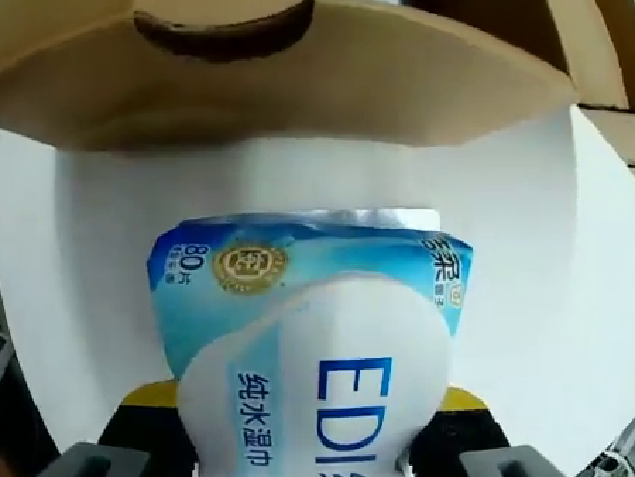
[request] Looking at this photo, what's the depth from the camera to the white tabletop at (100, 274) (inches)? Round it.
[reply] 5
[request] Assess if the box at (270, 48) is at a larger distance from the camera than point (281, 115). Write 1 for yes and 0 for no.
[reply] 0
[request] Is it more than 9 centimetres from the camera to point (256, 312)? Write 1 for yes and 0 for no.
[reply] 0
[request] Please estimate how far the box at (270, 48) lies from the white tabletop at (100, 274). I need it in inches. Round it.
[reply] 5
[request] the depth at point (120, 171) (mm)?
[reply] 113
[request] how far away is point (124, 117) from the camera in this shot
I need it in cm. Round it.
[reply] 7
